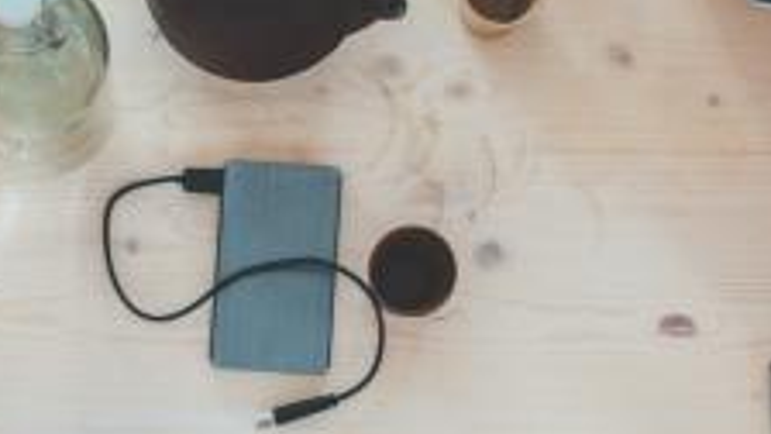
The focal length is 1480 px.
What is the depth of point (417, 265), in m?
1.050
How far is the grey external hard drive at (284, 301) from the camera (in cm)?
104.3
